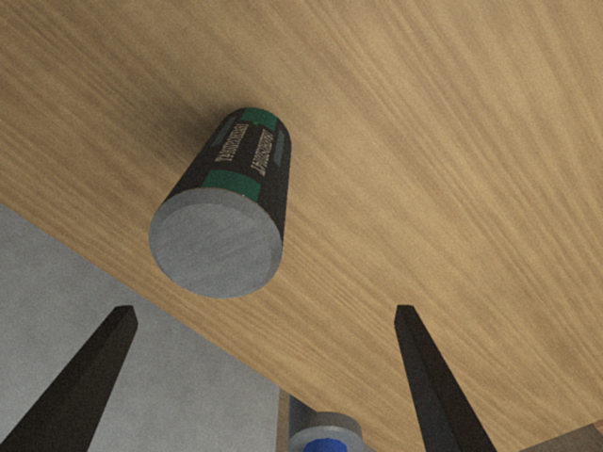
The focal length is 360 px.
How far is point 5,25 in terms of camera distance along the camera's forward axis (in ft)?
0.721

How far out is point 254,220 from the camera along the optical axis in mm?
134

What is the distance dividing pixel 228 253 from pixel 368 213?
166mm

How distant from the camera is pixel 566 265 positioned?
0.309m

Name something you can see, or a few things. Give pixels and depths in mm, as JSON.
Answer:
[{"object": "can", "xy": [227, 209], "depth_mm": 131}]

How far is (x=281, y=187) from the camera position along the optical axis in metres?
0.170

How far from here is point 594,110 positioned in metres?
0.243

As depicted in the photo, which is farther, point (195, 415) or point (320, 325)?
point (195, 415)

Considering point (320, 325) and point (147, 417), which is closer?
point (320, 325)

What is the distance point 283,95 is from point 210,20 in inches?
2.38

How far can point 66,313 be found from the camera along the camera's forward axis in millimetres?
612

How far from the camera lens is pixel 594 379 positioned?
387mm

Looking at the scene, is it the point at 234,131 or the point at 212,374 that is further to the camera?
the point at 212,374

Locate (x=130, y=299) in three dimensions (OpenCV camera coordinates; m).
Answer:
(-0.341, 0.147, 0.724)

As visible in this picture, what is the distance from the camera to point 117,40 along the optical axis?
223mm

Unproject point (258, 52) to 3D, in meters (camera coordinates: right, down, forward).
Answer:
(-0.027, -0.108, 0.226)

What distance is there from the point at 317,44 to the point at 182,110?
9.8 cm

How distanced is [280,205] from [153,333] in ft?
2.181
